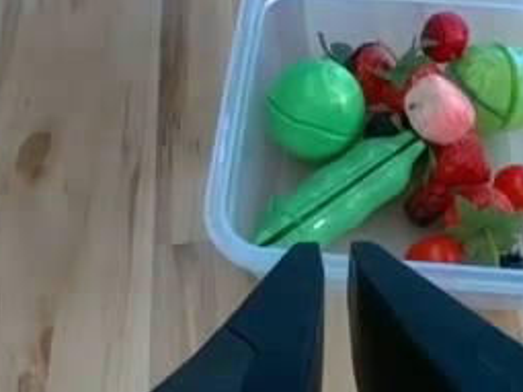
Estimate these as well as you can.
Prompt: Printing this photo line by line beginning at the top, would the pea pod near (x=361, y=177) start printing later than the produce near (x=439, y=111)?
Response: Yes

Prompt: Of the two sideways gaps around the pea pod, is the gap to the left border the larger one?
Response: Yes

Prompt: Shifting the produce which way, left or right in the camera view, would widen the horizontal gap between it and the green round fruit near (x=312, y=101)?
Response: Right

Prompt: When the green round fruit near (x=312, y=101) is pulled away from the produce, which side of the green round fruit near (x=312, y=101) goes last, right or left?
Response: Right

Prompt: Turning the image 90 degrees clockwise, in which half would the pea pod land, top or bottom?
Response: Bottom

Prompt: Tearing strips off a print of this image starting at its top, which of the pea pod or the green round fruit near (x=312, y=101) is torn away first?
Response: The green round fruit

